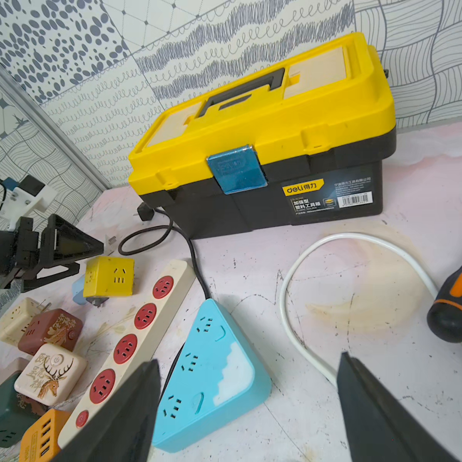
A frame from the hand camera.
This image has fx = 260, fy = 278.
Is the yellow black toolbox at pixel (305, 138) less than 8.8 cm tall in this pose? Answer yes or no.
No
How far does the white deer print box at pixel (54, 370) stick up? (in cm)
7.1 cm
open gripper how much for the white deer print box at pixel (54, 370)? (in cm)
6.3 cm
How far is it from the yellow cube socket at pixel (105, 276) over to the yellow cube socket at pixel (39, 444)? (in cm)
20.1 cm
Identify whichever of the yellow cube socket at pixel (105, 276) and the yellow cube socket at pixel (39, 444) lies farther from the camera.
The yellow cube socket at pixel (105, 276)
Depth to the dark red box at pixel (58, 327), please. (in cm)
42.1 cm
